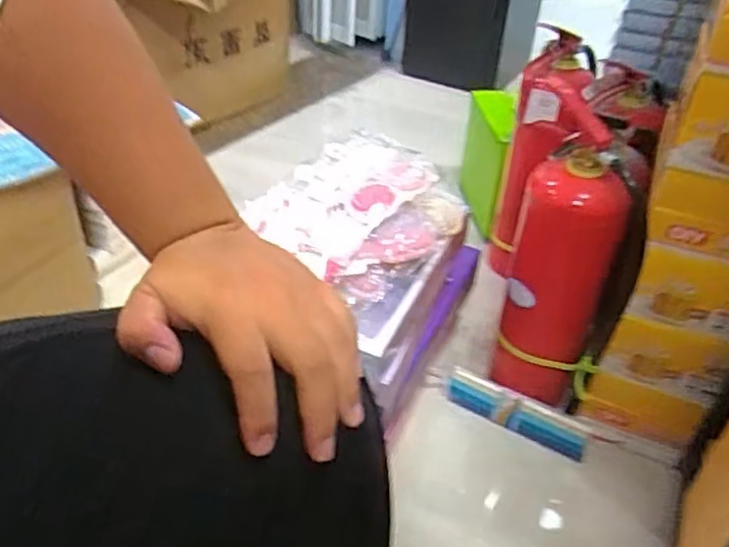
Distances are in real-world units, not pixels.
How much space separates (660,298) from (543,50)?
466mm

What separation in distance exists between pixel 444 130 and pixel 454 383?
0.990 meters

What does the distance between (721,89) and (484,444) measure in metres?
0.563

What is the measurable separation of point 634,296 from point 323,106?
1241mm

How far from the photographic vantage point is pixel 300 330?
36.6 cm

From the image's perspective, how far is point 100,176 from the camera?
0.388 meters

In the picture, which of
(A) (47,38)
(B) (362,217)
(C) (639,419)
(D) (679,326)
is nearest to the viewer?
(A) (47,38)

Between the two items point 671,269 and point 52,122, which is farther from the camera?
point 671,269

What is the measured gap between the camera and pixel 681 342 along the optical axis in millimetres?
866

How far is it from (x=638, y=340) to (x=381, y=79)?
4.367ft

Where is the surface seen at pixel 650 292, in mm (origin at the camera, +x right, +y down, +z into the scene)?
(363, 24, 835)

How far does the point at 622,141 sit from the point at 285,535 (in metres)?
0.730

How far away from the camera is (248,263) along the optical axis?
39.2 centimetres

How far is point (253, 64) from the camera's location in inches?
67.21

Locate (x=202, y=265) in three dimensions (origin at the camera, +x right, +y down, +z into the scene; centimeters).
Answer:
(-9.4, -0.5, 38.1)

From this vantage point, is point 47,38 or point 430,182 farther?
point 430,182

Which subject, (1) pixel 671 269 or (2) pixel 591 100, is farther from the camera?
(2) pixel 591 100

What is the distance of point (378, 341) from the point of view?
747 millimetres

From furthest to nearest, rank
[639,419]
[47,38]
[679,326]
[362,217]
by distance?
1. [639,419]
2. [679,326]
3. [362,217]
4. [47,38]

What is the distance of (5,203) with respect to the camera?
0.868m

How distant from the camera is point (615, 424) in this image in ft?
3.194

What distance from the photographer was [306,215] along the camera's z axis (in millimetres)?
813

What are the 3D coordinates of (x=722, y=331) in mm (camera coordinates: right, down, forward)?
(452, 74, 828)
